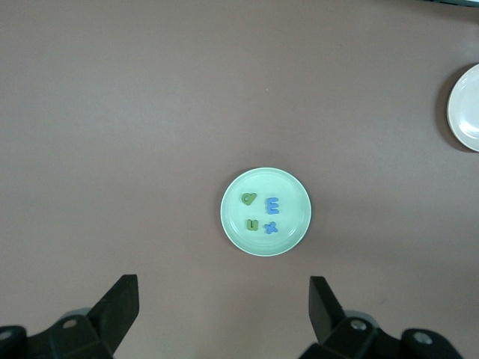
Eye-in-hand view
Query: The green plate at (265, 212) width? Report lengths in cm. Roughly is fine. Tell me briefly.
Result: The estimated width of the green plate at (265, 212) is 20 cm.
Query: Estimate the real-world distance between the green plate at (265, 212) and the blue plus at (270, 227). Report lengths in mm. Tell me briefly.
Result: distance from the green plate at (265, 212) to the blue plus at (270, 227) is roughly 36 mm
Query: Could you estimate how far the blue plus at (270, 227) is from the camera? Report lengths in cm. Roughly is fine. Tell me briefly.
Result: The blue plus at (270, 227) appears at a camera distance of 66 cm.
